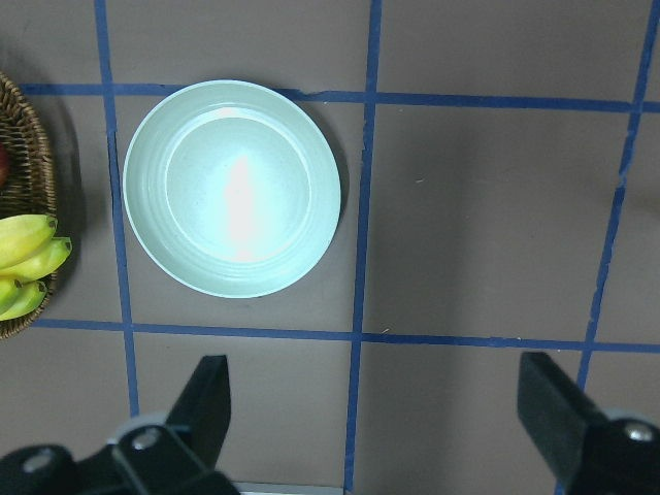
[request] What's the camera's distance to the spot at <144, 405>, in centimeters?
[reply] 52.5 cm
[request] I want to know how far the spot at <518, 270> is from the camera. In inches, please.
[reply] 18.7 in
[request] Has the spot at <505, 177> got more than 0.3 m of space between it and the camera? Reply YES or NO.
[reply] YES
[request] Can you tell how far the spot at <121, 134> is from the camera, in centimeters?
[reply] 44.5 cm
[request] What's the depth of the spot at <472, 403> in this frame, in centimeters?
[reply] 51.7 cm
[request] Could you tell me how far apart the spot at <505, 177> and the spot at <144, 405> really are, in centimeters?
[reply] 44.4 cm
